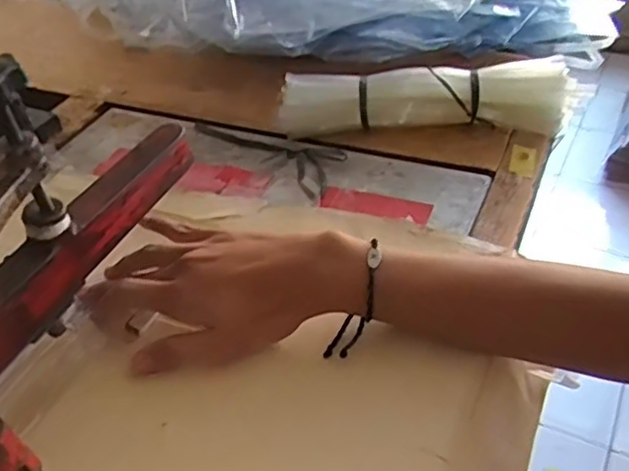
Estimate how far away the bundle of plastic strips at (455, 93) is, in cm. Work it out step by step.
Edge pixels: (280, 97), (591, 97)
Physical span ≈ 27.6 cm
Span in pixels = 591 − 280 = 311 px
Focal length ≈ 640 px
Depth = focal length × physical span ÷ span in pixels = 640 × 27.6 ÷ 311 = 56.8 cm
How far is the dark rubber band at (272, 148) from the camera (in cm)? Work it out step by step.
Edge pixels: (195, 124), (320, 200)
Physical span ≈ 13.2 cm
Span in pixels = √((320 − 195)² + (200 − 124)²) = 146 px
Depth = focal length × physical span ÷ span in pixels = 640 × 13.2 ÷ 146 = 57.9 cm
